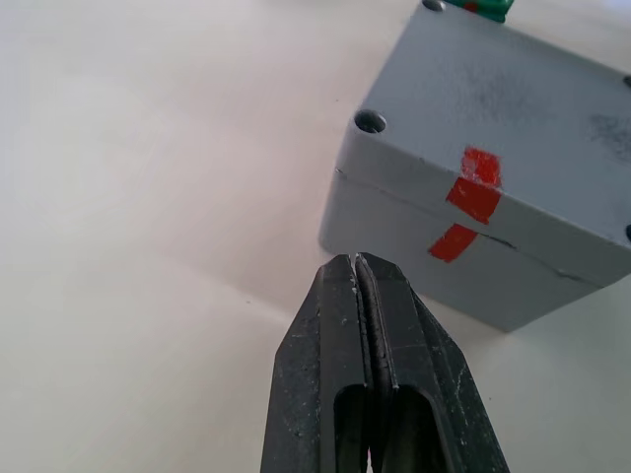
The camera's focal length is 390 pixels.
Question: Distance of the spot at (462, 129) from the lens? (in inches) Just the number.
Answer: 4.0

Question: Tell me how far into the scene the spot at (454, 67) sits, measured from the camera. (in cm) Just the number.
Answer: 11.5

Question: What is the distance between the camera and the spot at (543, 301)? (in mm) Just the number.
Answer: 117

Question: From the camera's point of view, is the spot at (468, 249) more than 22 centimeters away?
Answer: no

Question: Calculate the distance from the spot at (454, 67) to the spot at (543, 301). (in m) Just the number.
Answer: 0.075

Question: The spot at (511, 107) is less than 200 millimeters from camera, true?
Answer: yes

